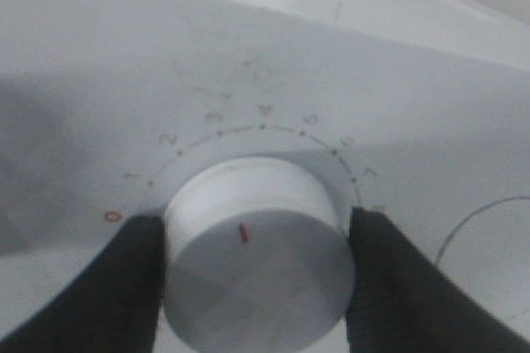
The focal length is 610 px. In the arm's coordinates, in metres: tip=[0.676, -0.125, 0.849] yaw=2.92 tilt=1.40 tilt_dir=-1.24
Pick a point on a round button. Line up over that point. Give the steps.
Round button: pixel (507, 259)
Where the gripper would land: (251, 264)
Offset right in the image ~ 0.001 m
Offset up in the image ~ 0.010 m
Image right, in the arm's axes = (cos(yaw), sin(yaw)) = (cos(2.92), sin(2.92)) = (-0.976, 0.220)
Image up, in the arm's axes = (-sin(yaw), cos(yaw)) = (-0.220, -0.976)
Move = offset right * image right + offset up * image up = 0.001 * (-0.976, 0.220) + 0.010 * (-0.220, -0.976) = (-0.003, -0.010) m
New position = tip + move = (0.676, -0.125) + (-0.003, -0.010) = (0.673, -0.135) m
Distance to move = sqrt((-0.003)**2 + (-0.010)**2) = 0.010 m
Already lined up (within 0.02 m)? 0.010 < 0.02, so yes
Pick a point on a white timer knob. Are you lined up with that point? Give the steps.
White timer knob: pixel (254, 264)
Where the gripper would land: (251, 264)
Offset right in the image ~ 0.012 m
Offset up in the image ~ -0.004 m
Image right, in the arm's axes = (cos(yaw), sin(yaw)) = (cos(2.92), sin(2.92)) = (-0.976, 0.220)
Image up, in the arm's axes = (-sin(yaw), cos(yaw)) = (-0.220, -0.976)
Move = offset right * image right + offset up * image up = 0.012 * (-0.976, 0.220) + (-0.004) * (-0.220, -0.976) = (-0.011, 0.007) m
New position = tip + move = (0.676, -0.125) + (-0.011, 0.007) = (0.665, -0.118) m
Distance to move = sqrt((-0.011)**2 + 0.007**2) = 0.013 m
Lined up (within 0.02 m)? 0.013 < 0.02, so yes
